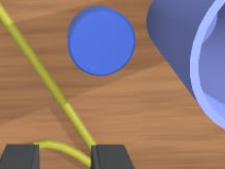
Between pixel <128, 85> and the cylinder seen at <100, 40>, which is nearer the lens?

The cylinder seen at <100, 40>.

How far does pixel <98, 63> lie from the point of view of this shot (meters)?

0.186 meters.

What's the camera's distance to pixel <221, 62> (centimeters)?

19.0 centimeters.

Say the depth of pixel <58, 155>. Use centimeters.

23.2 centimeters.

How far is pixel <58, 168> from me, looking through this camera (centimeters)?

23.5 centimeters.

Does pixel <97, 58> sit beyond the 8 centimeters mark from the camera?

Yes.

